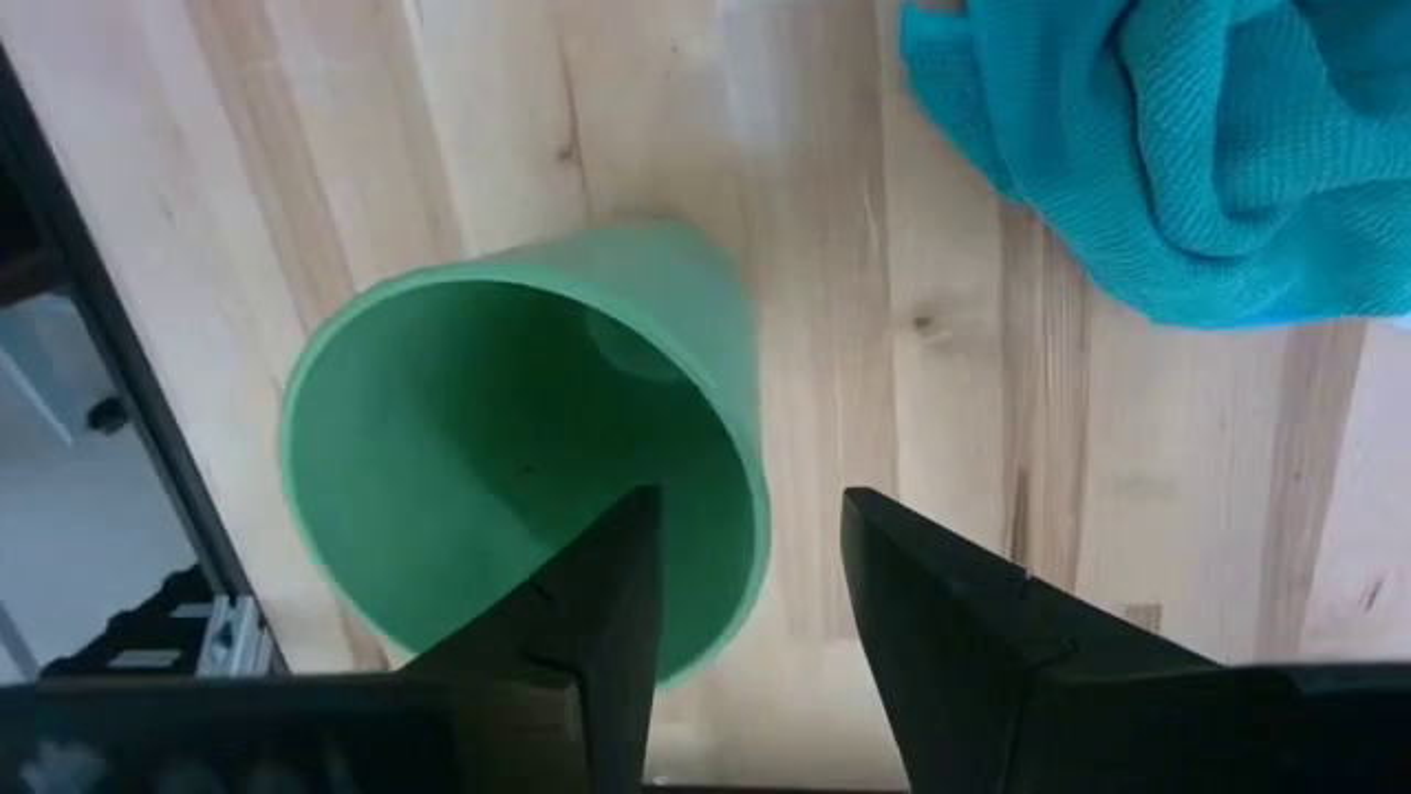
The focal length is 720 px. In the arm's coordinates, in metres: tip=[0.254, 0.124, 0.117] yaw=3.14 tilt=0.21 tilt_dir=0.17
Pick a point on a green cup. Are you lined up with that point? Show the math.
Green cup: at (525, 382)
Spot straight below the gripper: (818, 300)
Error right in the picture ≈ -0.075 m
Error up in the picture ≈ -0.013 m
Picture right, in the arm's axes = (cos(yaw), sin(yaw)) = (cos(3.14), sin(3.14)) = (-1.000, 0.002)
Picture up, in the arm's axes = (-sin(yaw), cos(yaw)) = (-0.002, -1.000)
Move = error right × picture right + error up × picture up = -0.075 × (-1.000, 0.002) + (-0.013) × (-0.002, -1.000) = (0.075, 0.013) m
Target = tip + move = (0.254, 0.124) + (0.075, 0.013) = (0.329, 0.137) m
Length of the move = √(0.075² + 0.013²) = 0.076 m
Lined up (within 0.02 m)? 0.076 ≥ 0.02, so no
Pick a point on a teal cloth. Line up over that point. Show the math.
Teal cloth: at (1187, 122)
Spot straight below the gripper: (818, 300)
Error right in the picture ≈ 0.072 m
Error up in the picture ≈ 0.055 m
Picture right, in the arm's axes = (cos(yaw), sin(yaw)) = (cos(3.14), sin(3.14)) = (-1.000, 0.002)
Picture up, in the arm's axes = (-sin(yaw), cos(yaw)) = (-0.002, -1.000)
Move = error right × picture right + error up × picture up = 0.072 × (-1.000, 0.002) + 0.055 × (-0.002, -1.000) = (-0.072, -0.055) m
Target = tip + move = (0.254, 0.124) + (-0.072, -0.055) = (0.182, 0.069) m
Length of the move = √((-0.072)² + (-0.055)²) = 0.091 m
Lined up before the move (within 0.02 m)? 0.091 ≥ 0.02, so no
